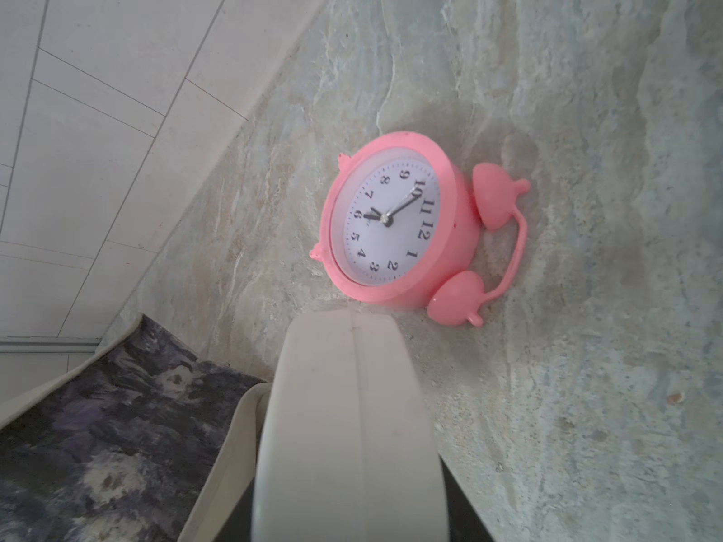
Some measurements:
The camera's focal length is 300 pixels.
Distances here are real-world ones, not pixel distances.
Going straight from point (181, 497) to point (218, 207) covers 33.3 centimeters.
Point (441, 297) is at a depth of 17.9 centimeters.
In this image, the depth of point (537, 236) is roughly 17.4 centimeters.
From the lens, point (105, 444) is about 20.8 centimeters away.
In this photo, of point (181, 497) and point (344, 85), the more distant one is point (344, 85).
